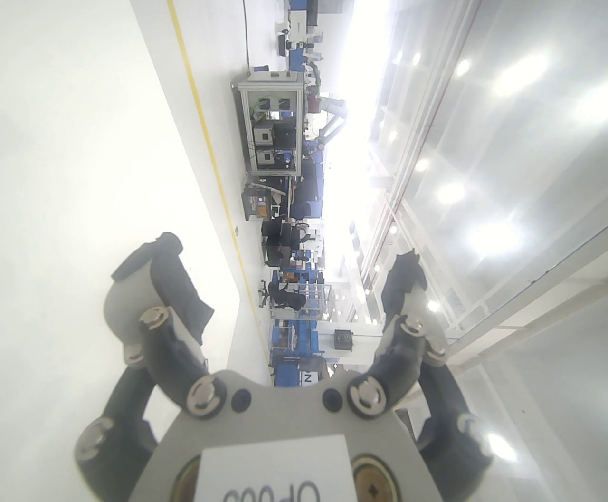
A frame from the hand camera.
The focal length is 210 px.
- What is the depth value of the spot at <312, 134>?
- About 423 cm.
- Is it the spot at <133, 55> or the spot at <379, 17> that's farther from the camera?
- The spot at <379, 17>.
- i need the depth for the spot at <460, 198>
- About 482 cm.
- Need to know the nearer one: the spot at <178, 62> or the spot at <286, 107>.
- The spot at <178, 62>.
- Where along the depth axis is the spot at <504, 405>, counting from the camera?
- About 388 cm.
